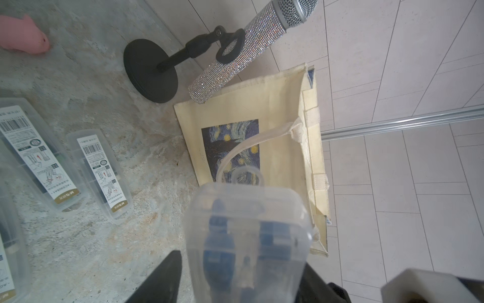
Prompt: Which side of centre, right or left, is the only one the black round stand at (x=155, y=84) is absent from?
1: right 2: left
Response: 1

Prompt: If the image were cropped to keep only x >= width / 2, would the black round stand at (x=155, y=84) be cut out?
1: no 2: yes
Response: 2

